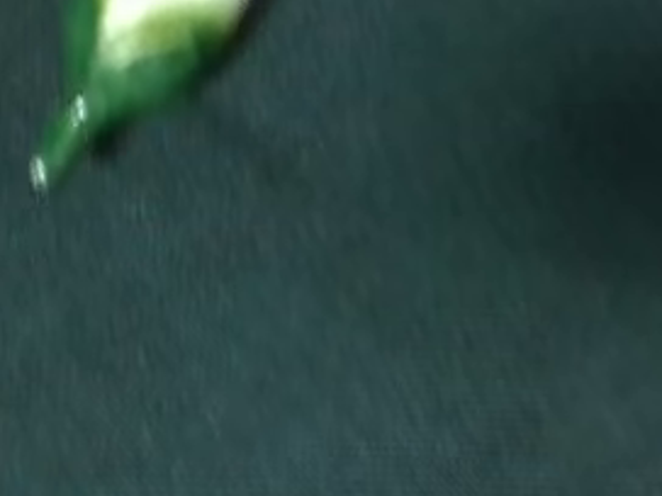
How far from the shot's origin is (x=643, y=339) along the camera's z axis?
11.89 inches

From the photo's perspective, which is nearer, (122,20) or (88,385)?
(122,20)

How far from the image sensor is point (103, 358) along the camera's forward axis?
30.2 cm

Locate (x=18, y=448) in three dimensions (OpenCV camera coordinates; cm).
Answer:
(-6.4, 4.1, 30.5)

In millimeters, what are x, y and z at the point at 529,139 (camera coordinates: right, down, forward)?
(40, -22, 294)

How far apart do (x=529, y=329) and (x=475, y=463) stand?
3.1cm

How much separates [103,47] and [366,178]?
0.192ft

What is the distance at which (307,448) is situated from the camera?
306 mm

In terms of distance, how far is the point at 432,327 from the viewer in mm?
301

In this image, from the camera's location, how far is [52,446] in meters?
0.30

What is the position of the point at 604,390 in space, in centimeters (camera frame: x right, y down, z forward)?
(5.7, 3.0, 30.4)

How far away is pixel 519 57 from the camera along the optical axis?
291mm

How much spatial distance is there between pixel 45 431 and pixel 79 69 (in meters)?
0.08

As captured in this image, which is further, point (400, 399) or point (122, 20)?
point (400, 399)

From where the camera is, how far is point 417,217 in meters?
0.30

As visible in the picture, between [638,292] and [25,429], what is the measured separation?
12.8 cm

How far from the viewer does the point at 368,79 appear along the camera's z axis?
291mm

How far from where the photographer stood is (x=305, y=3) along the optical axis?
0.29 metres

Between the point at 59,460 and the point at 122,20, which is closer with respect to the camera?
the point at 122,20

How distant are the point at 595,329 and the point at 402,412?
0.142 ft

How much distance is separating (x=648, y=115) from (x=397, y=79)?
0.167 ft
